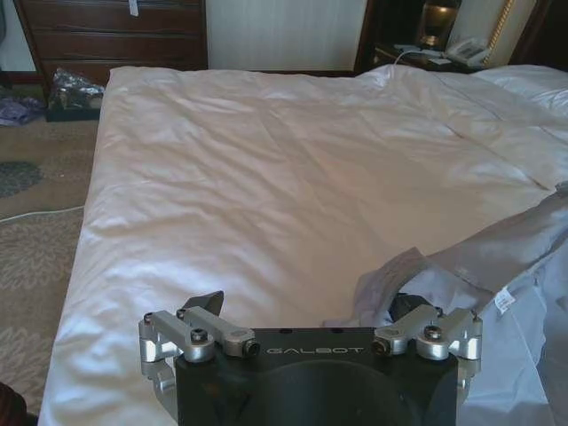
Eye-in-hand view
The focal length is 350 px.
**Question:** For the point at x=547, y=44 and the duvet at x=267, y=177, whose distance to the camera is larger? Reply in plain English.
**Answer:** Of the point at x=547, y=44 and the duvet at x=267, y=177, the one sitting further away is the point at x=547, y=44.

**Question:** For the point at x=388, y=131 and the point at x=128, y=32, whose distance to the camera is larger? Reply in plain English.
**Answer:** Of the point at x=388, y=131 and the point at x=128, y=32, the one sitting further away is the point at x=128, y=32.

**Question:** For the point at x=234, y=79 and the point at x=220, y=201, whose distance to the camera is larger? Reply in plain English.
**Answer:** Of the point at x=234, y=79 and the point at x=220, y=201, the one sitting further away is the point at x=234, y=79.

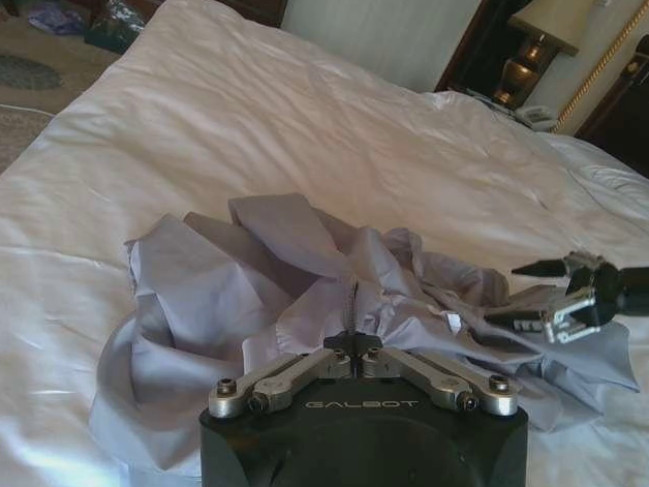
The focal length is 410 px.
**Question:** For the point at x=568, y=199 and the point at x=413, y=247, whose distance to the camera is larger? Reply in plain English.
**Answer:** Of the point at x=568, y=199 and the point at x=413, y=247, the one sitting further away is the point at x=568, y=199.

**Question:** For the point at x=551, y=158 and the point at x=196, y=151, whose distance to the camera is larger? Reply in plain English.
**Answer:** Of the point at x=551, y=158 and the point at x=196, y=151, the one sitting further away is the point at x=551, y=158.

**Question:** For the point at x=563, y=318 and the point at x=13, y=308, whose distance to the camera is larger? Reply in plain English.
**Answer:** Of the point at x=563, y=318 and the point at x=13, y=308, the one sitting further away is the point at x=563, y=318.

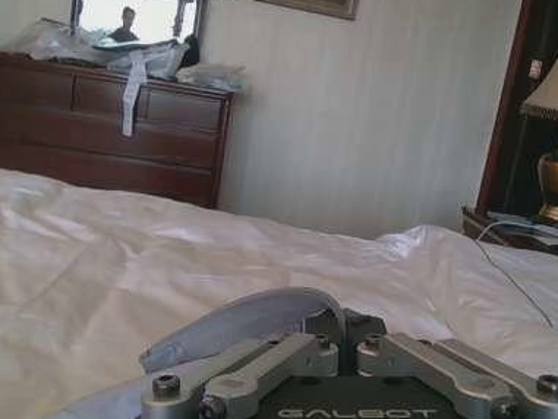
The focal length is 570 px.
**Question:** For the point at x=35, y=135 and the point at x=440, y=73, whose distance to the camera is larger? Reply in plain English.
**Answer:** Of the point at x=35, y=135 and the point at x=440, y=73, the one sitting further away is the point at x=440, y=73.

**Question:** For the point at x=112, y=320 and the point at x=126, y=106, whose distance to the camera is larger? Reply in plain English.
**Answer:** Of the point at x=112, y=320 and the point at x=126, y=106, the one sitting further away is the point at x=126, y=106.

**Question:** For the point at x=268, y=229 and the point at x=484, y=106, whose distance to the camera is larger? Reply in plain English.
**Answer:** Of the point at x=268, y=229 and the point at x=484, y=106, the one sitting further away is the point at x=484, y=106.

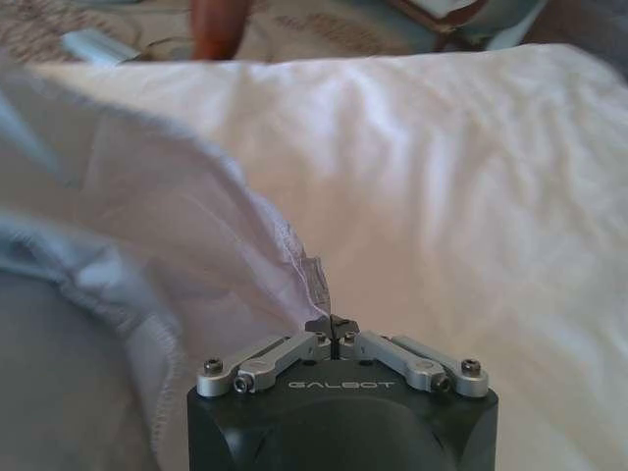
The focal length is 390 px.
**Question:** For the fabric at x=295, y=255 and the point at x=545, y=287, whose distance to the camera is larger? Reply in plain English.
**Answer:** Of the fabric at x=295, y=255 and the point at x=545, y=287, the one sitting further away is the point at x=545, y=287.

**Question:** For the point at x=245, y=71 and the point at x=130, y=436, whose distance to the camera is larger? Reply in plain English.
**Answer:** Of the point at x=245, y=71 and the point at x=130, y=436, the one sitting further away is the point at x=245, y=71.

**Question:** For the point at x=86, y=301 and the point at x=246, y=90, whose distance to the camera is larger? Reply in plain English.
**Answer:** Of the point at x=86, y=301 and the point at x=246, y=90, the one sitting further away is the point at x=246, y=90.

